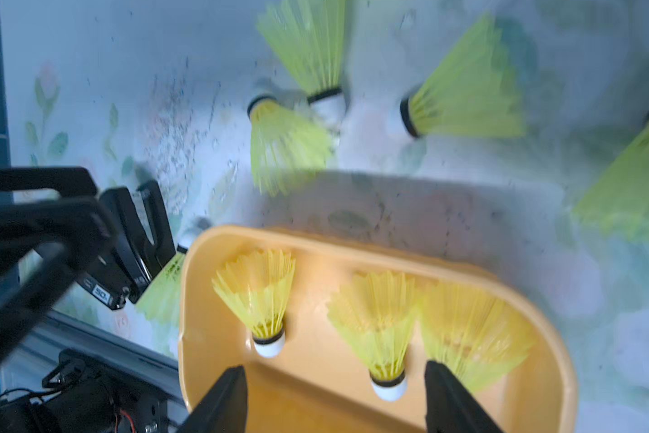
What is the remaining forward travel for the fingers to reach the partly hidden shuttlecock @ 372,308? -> Approx. 10.9cm.
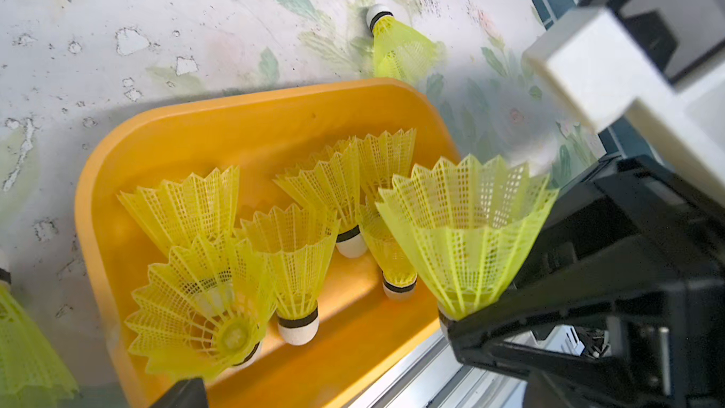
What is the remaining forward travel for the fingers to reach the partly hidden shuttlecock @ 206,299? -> Approx. 8.4cm.
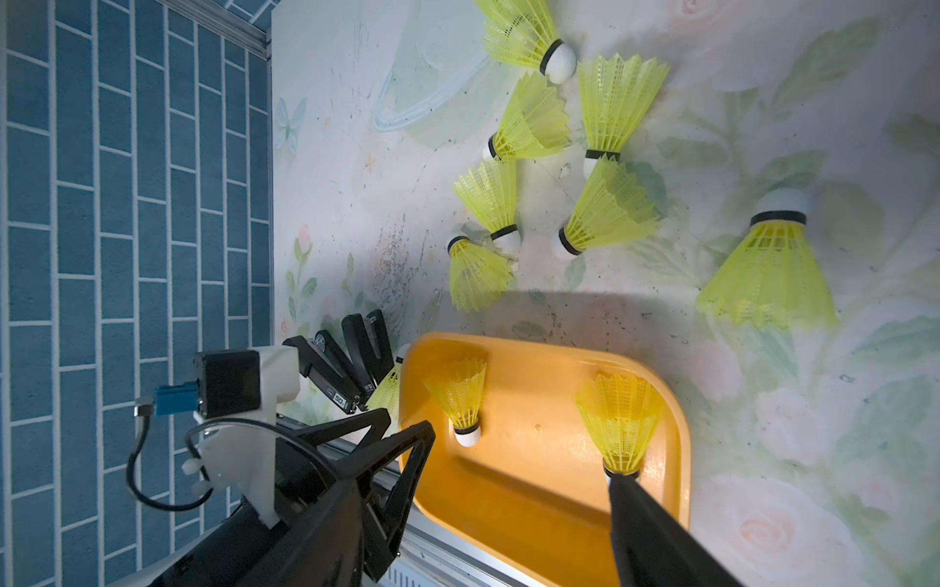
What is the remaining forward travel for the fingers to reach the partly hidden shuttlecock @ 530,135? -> Approx. 24.2cm.
